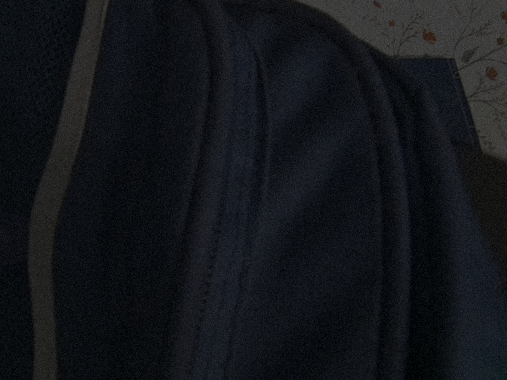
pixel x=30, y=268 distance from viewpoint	105 millimeters
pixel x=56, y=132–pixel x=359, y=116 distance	75 millimeters
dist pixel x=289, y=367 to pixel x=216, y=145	47 millimeters
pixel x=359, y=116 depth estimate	99 millimeters
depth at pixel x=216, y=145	90 millimeters
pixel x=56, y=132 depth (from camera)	106 millimeters
